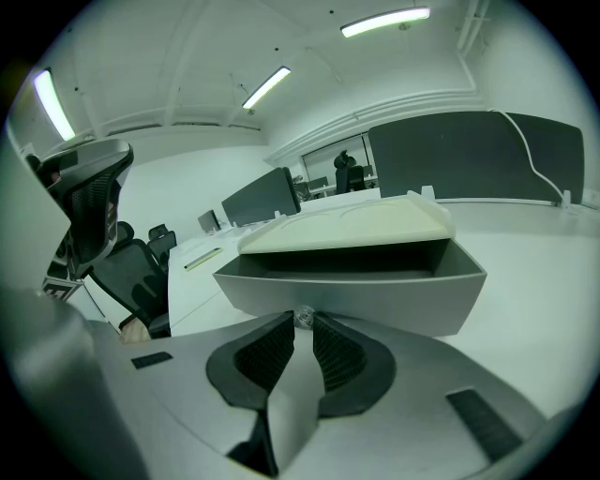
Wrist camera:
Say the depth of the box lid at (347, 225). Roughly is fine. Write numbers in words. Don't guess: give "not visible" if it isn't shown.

fifteen centimetres

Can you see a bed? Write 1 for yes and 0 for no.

0

